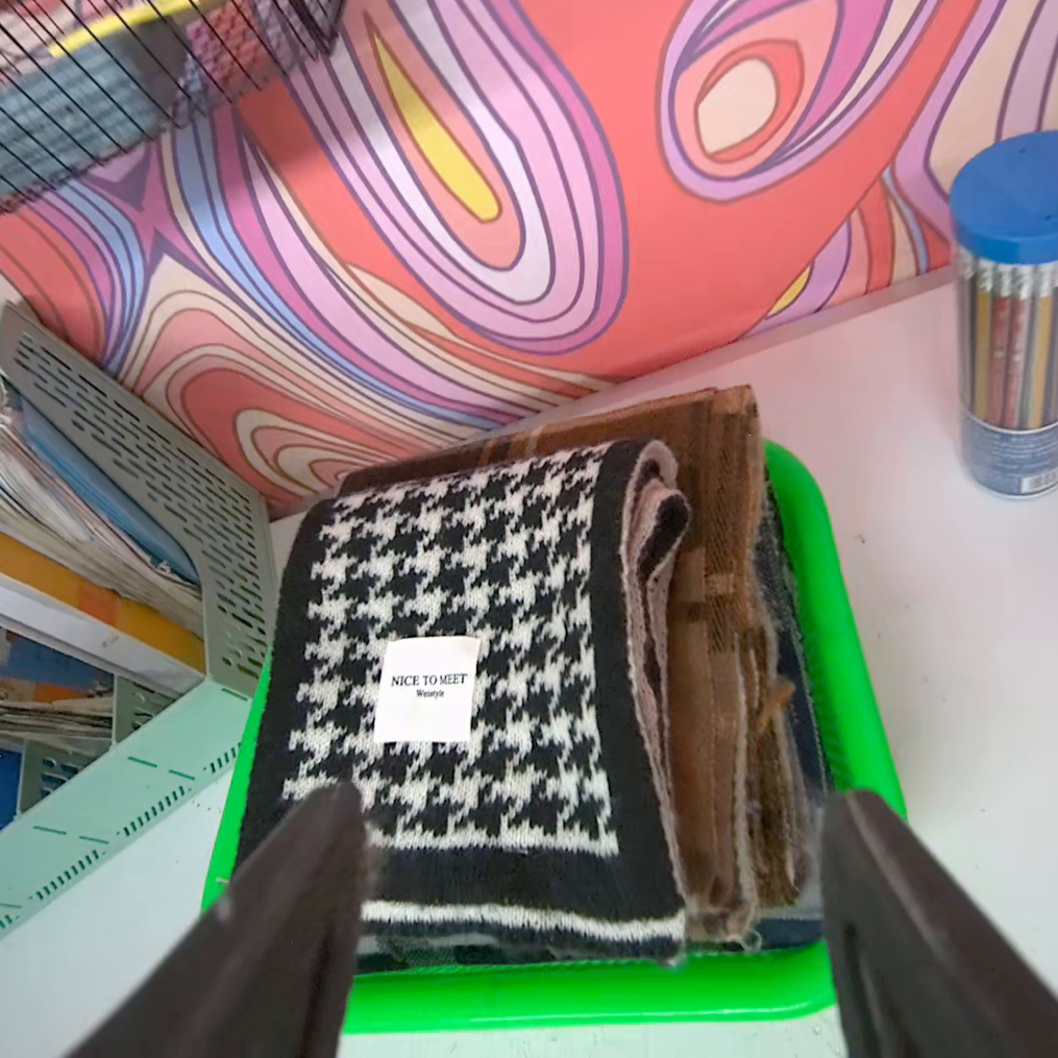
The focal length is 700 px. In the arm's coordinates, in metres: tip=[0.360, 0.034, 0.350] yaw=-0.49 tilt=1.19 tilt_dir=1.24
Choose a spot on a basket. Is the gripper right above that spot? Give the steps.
Basket: pixel (591, 993)
Going straight down, the gripper lands at: (860, 1000)
Gap right in the picture ≈ -0.103 m
Gap up in the picture ≈ -0.003 m
Picture right, in the arm's axes = (cos(yaw), sin(yaw)) = (cos(-0.49), sin(-0.49)) = (0.882, -0.471)
Picture up, in the arm's axes = (-sin(yaw), cos(yaw)) = (0.471, 0.882)
Move = gap right × picture right + gap up × picture up = -0.103 × (0.882, -0.471) + (-0.003) × (0.471, 0.882) = (-0.092, 0.046) m
Target = tip + move = (0.360, 0.034) + (-0.092, 0.046) = (0.268, 0.080) m
Length of the move = √((-0.092)² + 0.046²) = 0.103 m
Lined up (within 0.02 m)? 0.103 ≥ 0.02, so no
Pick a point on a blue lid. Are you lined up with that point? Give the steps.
Blue lid: pixel (1041, 200)
Going straight down, the gripper lands at: (860, 1000)
Gap right in the picture ≈ 0.149 m
Gap up in the picture ≈ 0.250 m
Picture right, in the arm's axes = (cos(yaw), sin(yaw)) = (cos(-0.49), sin(-0.49)) = (0.882, -0.471)
Picture up, in the arm's axes = (-sin(yaw), cos(yaw)) = (0.471, 0.882)
Move = gap right × picture right + gap up × picture up = 0.149 × (0.882, -0.471) + 0.250 × (0.471, 0.882) = (0.249, 0.150) m
Target = tip + move = (0.360, 0.034) + (0.249, 0.150) = (0.609, 0.184) m
Length of the move = √(0.249² + 0.150²) = 0.291 m
Lined up (within 0.02 m)? 0.291 ≥ 0.02, so no
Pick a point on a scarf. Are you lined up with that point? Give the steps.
Scarf: pixel (464, 653)
Going straight down, the gripper lands at: (860, 1000)
Gap right in the picture ≈ -0.129 m
Gap up in the picture ≈ 0.104 m
Picture right, in the arm's axes = (cos(yaw), sin(yaw)) = (cos(-0.49), sin(-0.49)) = (0.882, -0.471)
Picture up, in the arm's axes = (-sin(yaw), cos(yaw)) = (0.471, 0.882)
Move = gap right × picture right + gap up × picture up = -0.129 × (0.882, -0.471) + 0.104 × (0.471, 0.882) = (-0.065, 0.152) m
Target = tip + move = (0.360, 0.034) + (-0.065, 0.152) = (0.295, 0.186) m
Length of the move = √((-0.065)² + 0.152²) = 0.165 m
Lined up (within 0.02 m)? 0.165 ≥ 0.02, so no
